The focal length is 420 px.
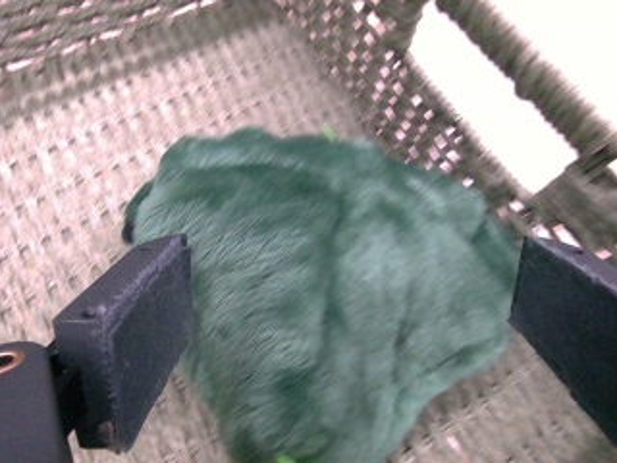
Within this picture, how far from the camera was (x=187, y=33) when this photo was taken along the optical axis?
268mm

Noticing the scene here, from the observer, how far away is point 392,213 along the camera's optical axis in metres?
0.15

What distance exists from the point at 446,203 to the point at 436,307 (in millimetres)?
41

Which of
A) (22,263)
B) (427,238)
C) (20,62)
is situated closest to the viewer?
(427,238)

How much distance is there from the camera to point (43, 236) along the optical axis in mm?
218

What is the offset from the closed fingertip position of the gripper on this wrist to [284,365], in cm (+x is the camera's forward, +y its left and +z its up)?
(2.1, 1.9, -3.5)

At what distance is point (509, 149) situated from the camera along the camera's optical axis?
250mm

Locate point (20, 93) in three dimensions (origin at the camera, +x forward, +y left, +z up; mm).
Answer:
(250, 171, 82)

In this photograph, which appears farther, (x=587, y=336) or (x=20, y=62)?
(x=20, y=62)

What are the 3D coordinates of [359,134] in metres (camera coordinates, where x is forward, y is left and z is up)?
(0.243, -0.030, 0.057)

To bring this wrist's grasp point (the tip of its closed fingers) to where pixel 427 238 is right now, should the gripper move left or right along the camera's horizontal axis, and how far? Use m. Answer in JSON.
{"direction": "right", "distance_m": 0.033}

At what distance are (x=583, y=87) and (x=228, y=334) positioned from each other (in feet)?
0.44

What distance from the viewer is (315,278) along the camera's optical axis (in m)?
0.14

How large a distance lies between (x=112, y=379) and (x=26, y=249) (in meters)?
0.19

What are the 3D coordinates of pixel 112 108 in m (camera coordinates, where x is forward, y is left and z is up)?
(0.248, 0.115, 0.072)

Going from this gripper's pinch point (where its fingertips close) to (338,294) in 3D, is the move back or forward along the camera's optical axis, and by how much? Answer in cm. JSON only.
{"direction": "forward", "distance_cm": 2.9}

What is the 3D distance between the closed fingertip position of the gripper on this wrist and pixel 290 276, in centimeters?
3.6

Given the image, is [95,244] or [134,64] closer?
[95,244]

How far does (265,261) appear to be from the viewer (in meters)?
0.14

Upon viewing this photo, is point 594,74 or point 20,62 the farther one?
point 594,74

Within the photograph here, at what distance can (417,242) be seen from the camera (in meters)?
0.15

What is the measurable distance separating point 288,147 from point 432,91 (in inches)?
2.70

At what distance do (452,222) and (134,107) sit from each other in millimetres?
194

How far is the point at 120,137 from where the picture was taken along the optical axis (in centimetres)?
24.1

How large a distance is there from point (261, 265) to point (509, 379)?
138mm

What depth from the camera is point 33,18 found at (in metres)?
0.24

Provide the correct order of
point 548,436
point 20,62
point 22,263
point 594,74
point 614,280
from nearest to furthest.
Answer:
point 614,280
point 548,436
point 22,263
point 20,62
point 594,74
